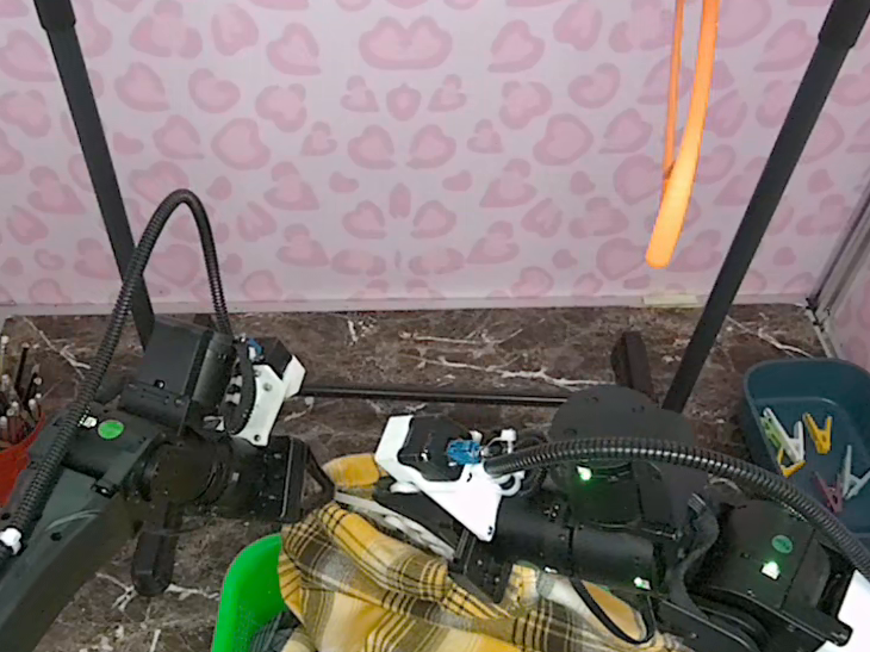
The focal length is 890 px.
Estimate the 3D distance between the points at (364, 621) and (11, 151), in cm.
71.9
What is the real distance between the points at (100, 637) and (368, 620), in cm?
33.0
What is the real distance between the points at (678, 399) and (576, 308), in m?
0.32
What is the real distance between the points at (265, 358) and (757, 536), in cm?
39.3
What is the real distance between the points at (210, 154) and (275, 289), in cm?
22.8
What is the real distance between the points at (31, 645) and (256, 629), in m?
0.39
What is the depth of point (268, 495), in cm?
68.7
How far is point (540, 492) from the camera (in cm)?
54.6
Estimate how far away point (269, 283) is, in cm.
125.6
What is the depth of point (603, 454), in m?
0.46
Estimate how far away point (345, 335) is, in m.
1.21
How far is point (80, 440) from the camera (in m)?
0.55
